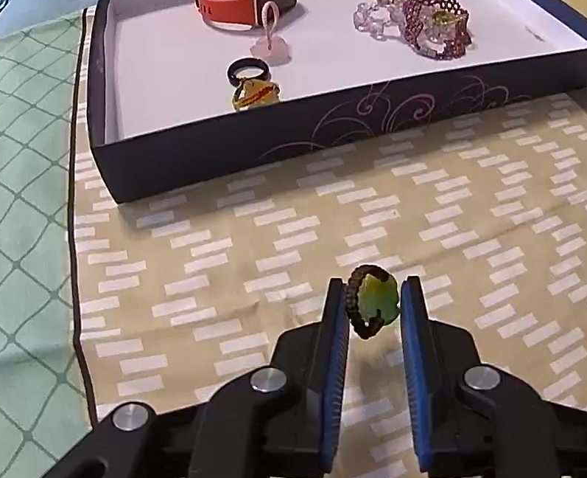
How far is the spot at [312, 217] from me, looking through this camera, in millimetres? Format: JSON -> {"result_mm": 180}
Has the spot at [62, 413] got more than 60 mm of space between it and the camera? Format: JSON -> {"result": true}
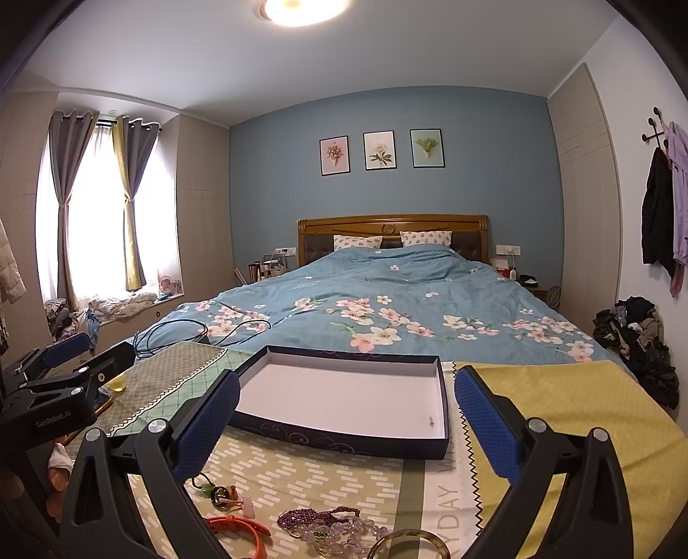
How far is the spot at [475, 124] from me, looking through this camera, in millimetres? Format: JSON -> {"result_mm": 1896}
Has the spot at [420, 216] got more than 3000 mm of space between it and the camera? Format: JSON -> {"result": false}
